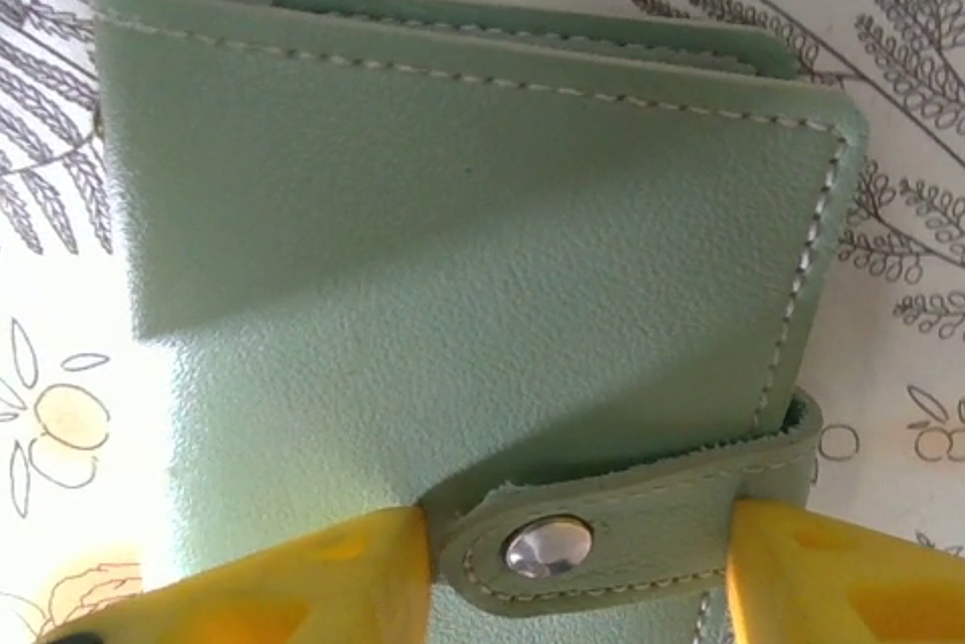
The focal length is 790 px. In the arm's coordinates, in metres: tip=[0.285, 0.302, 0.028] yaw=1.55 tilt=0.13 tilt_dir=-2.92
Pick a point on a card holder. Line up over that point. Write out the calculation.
Card holder: at (463, 239)
Spot straight below the gripper: (579, 539)
Gap right in the image ≈ -0.012 m
Gap up in the image ≈ 0.039 m
Image right, in the arm's axes = (cos(yaw), sin(yaw)) = (cos(1.55), sin(1.55)) = (0.021, 1.000)
Image up, in the arm's axes = (-sin(yaw), cos(yaw)) = (-1.000, 0.021)
Move = gap right × image right + gap up × image up = -0.012 × (0.021, 1.000) + 0.039 × (-1.000, 0.021) = (-0.039, -0.011) m
Target = tip + move = (0.285, 0.302) + (-0.039, -0.011) = (0.246, 0.291) m
Length of the move = √((-0.039)² + (-0.011)²) = 0.041 m
Lined up before the move (within 0.02 m)? 0.041 ≥ 0.02, so no
